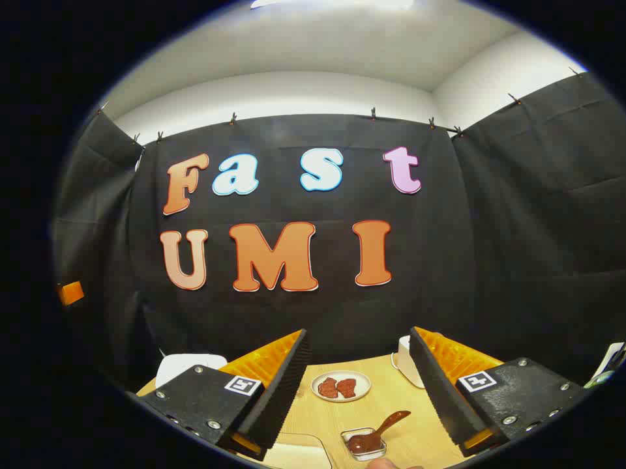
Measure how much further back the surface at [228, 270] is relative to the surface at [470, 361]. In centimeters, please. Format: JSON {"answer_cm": 76}
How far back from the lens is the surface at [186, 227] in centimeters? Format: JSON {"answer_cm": 85}
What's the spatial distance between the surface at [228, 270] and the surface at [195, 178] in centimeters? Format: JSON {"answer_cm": 53}
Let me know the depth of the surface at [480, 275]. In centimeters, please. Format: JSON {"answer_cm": 73}
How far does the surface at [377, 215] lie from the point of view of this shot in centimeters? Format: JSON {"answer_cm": 85}
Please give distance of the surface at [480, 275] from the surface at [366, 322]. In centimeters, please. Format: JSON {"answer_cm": 61}
